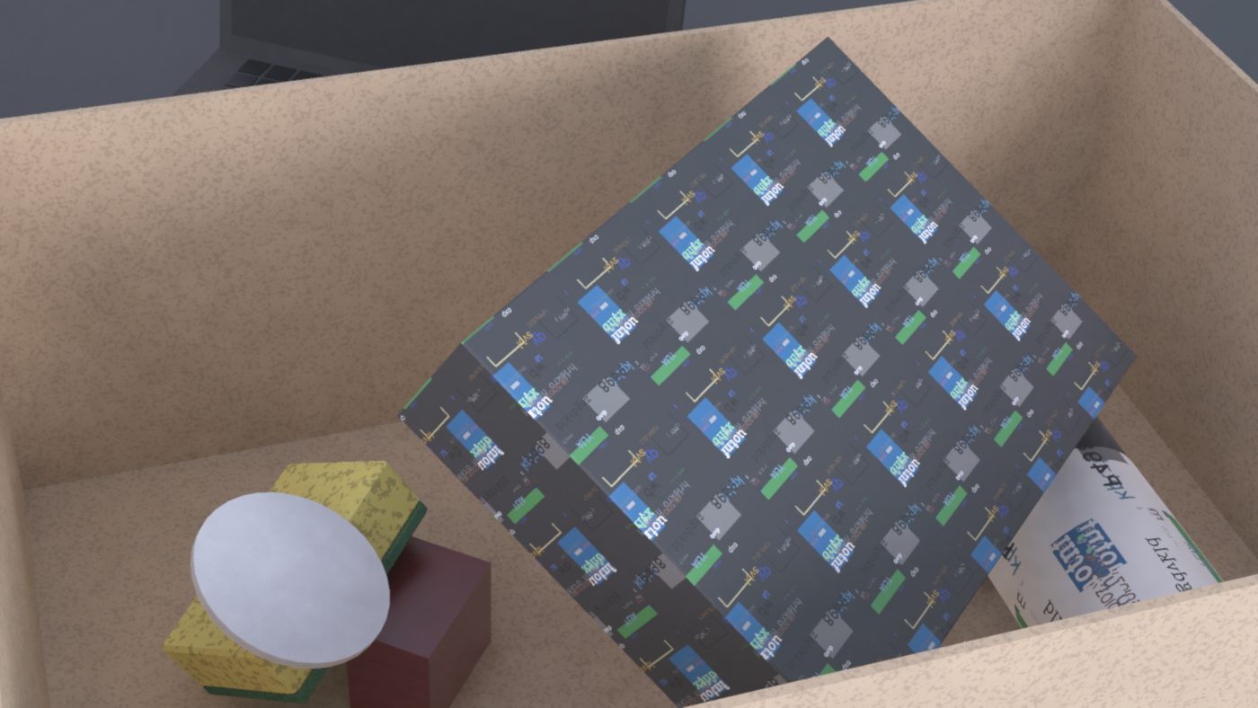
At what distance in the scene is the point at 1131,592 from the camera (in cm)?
82.6

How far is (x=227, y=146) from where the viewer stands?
87.3 centimetres

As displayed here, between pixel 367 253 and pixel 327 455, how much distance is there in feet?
0.39

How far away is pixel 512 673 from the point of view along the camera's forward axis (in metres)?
0.88

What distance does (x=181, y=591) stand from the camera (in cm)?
91.3

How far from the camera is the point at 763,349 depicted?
0.75 meters

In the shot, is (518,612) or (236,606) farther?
(518,612)

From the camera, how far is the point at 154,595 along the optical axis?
91.0 centimetres

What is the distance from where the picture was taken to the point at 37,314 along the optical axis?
0.90 metres

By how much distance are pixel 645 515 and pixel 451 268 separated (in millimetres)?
318

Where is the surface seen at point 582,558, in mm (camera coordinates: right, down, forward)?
(-17, 75, 695)

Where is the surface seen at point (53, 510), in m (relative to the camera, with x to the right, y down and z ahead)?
(-0.290, 0.079, 0.951)

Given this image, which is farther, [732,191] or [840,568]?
[732,191]

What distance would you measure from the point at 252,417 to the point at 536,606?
0.610ft

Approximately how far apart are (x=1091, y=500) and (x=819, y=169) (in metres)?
0.20

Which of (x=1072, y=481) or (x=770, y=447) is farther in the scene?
(x=1072, y=481)

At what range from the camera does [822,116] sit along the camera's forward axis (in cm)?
84.0
